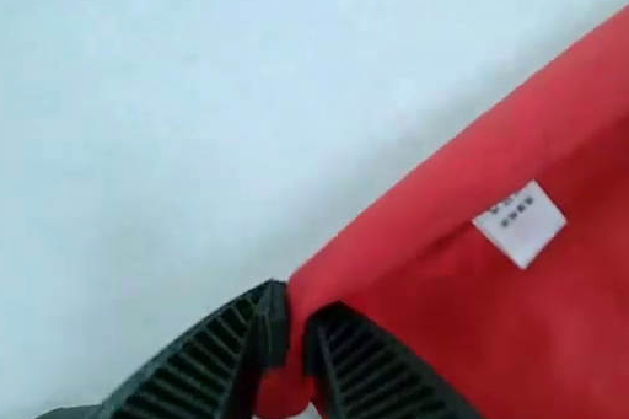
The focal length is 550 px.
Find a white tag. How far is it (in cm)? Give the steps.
Position in the image: (523, 223)
Endpoints: (497, 246), (547, 195)
Span in pixels = √((547 - 497)² + (246 - 195)²) = 71 px
Real span ≈ 1.9 cm
Distance = focal length × real span / span in pixels = 550 × 1.9 / 71 = 14.7 cm
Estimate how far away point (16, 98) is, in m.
0.239
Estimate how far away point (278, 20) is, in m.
0.197
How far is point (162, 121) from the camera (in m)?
0.208
